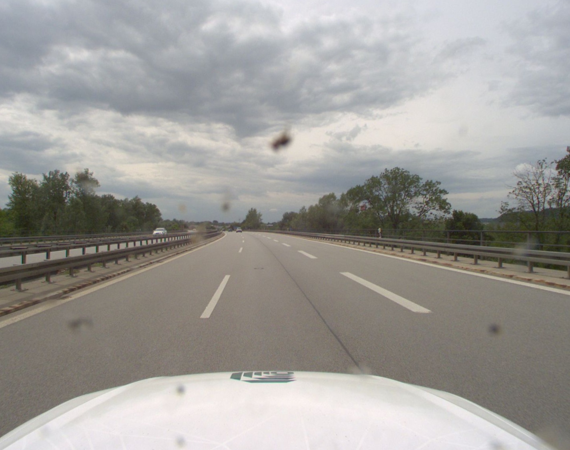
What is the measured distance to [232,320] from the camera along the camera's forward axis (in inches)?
244

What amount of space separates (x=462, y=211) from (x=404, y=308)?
2422 inches

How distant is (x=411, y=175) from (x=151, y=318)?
62.7 m

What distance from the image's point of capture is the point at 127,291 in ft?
30.5

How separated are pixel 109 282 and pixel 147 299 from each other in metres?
3.52

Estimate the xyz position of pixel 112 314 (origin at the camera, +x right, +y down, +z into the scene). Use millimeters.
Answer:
(-3078, 1567, 6639)

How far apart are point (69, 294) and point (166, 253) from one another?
13118 millimetres

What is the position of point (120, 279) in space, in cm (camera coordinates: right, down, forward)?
(-508, 165, 1149)

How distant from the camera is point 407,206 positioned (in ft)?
190

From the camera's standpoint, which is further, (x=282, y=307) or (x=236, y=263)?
(x=236, y=263)

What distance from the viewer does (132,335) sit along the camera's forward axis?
525 cm

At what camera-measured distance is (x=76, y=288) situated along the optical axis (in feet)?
32.2

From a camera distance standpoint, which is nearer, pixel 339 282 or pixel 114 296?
pixel 114 296

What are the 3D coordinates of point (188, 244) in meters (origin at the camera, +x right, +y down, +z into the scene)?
(-8.27, 1.64, 32.41)

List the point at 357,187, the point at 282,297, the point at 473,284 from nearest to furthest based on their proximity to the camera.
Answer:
the point at 282,297 < the point at 473,284 < the point at 357,187

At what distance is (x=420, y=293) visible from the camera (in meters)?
8.43

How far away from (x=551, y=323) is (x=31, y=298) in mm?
9463

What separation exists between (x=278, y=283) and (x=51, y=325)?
18.2ft

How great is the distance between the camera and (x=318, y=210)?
77.1m

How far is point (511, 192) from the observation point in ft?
198

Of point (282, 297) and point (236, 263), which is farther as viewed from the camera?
point (236, 263)

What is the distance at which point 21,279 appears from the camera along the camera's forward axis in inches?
370

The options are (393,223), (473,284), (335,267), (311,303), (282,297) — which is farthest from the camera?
(393,223)
